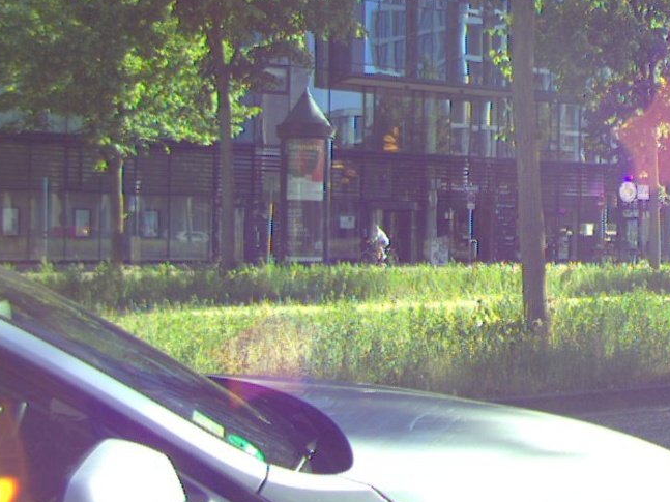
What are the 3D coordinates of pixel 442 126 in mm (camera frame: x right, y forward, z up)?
(5854, 54735, 6437)

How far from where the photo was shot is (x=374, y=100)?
57.9 m

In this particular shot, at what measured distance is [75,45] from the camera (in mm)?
18058

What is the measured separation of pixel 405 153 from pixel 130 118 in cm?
2221

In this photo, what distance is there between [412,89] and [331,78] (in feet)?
17.3

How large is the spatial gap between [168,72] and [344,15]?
873cm

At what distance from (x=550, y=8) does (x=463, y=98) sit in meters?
32.5

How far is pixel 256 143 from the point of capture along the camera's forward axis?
46134mm

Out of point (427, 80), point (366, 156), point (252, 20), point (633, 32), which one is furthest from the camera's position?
point (366, 156)

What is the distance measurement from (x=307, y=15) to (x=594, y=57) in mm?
6154

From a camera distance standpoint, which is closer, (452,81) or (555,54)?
(555,54)

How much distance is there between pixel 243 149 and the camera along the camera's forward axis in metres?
45.6

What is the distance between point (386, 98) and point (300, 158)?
2465 centimetres

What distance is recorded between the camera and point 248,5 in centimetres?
1807

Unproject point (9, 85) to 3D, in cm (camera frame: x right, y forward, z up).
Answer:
(-865, 2978, 438)

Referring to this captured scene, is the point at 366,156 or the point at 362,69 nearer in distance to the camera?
the point at 362,69

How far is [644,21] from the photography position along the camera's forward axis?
2204 cm

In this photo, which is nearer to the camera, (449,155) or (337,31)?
(337,31)

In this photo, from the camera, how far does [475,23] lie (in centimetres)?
908

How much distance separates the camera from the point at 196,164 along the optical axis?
45.4 m

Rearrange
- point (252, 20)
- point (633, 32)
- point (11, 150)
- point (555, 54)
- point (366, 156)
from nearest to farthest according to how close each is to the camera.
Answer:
point (252, 20) → point (633, 32) → point (555, 54) → point (11, 150) → point (366, 156)

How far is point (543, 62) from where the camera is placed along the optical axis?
21865 millimetres

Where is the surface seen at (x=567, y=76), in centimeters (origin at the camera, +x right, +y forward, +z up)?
(506, 2166, 367)
